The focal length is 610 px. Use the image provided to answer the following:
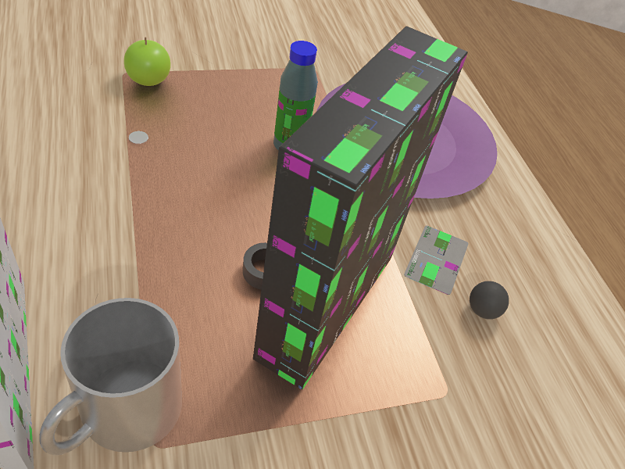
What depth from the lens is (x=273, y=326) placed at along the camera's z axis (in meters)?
0.514

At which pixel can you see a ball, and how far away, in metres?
(489, 300), 0.614 metres

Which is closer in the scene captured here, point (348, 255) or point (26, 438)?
point (348, 255)

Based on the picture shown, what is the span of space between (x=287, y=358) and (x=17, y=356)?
22.1 cm

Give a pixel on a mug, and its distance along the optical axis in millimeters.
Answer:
[119,363], 546 millimeters

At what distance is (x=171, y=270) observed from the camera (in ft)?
2.055

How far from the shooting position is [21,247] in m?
0.621

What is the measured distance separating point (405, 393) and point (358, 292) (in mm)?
104

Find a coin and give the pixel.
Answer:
[138,137]

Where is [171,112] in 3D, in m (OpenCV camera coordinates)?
(-0.183, -0.159, 0.791)

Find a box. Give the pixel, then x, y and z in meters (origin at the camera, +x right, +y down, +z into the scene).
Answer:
(348,198), at (0.022, -0.022, 0.372)

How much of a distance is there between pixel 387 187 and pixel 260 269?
0.232 metres

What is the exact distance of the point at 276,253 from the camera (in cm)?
44.6

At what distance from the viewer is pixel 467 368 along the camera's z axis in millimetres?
599

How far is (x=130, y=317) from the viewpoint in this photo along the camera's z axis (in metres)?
0.497

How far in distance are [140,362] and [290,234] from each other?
0.222 m

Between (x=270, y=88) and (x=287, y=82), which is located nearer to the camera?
(x=287, y=82)

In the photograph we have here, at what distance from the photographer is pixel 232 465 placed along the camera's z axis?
506 millimetres

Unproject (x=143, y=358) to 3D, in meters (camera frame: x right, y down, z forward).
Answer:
(-0.152, 0.111, 0.547)

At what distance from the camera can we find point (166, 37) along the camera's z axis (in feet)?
2.962

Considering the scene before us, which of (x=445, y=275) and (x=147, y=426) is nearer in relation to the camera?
(x=147, y=426)
